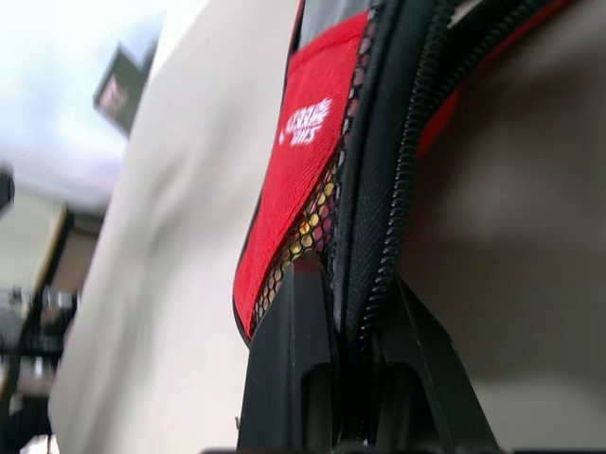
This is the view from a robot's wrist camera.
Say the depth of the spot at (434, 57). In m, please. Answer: Approximately 0.065 m
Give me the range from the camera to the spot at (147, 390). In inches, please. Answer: Approximately 10.5 in
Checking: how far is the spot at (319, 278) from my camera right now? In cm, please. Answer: Approximately 7.5 cm
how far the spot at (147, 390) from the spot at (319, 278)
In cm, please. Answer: Approximately 24.8 cm
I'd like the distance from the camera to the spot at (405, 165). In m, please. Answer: Approximately 0.064 m
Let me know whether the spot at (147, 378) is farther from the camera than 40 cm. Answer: No
